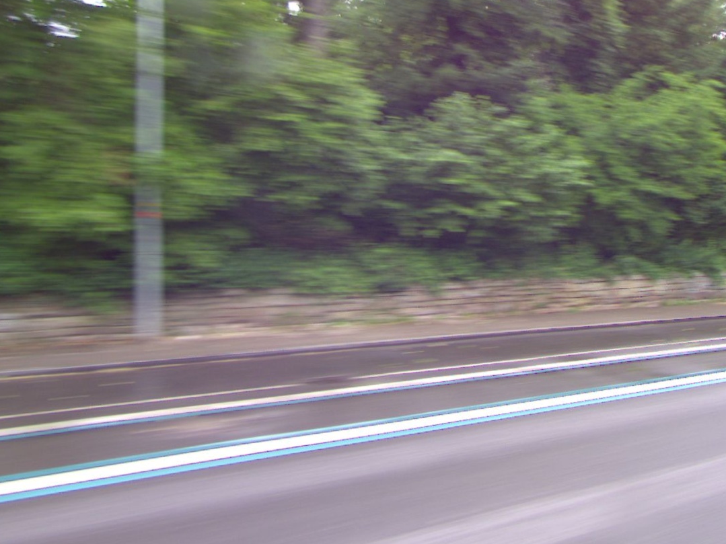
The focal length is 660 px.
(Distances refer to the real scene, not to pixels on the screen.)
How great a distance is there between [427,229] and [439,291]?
1448 millimetres

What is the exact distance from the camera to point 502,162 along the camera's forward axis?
13.2 meters

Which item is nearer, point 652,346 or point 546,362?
point 546,362

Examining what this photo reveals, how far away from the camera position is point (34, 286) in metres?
10.3

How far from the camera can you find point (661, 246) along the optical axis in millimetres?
18048

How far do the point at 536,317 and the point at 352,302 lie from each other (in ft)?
12.2

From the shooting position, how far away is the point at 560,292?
15647 mm

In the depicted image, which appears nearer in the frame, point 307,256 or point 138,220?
point 138,220

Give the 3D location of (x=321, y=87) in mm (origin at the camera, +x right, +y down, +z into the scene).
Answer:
(-694, -3053, 11248)

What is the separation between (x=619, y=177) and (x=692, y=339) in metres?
5.94

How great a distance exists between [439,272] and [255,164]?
4.74 meters

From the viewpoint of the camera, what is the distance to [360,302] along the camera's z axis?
12.9 m

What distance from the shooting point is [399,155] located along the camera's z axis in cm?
1335

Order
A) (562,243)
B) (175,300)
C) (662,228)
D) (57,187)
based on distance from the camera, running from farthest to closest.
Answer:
(662,228) > (562,243) > (175,300) > (57,187)

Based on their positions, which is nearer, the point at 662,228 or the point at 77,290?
the point at 77,290

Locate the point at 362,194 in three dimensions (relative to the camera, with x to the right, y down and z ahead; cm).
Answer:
(0, -171, 1506)

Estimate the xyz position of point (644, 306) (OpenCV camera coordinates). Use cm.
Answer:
(666, 77, 1550)

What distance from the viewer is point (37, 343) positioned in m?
9.95

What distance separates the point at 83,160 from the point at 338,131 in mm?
4040

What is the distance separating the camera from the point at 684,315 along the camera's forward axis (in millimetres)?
14336

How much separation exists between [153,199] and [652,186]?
11279 mm

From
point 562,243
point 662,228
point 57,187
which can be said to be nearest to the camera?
point 57,187

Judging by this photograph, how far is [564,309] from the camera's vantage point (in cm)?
1482
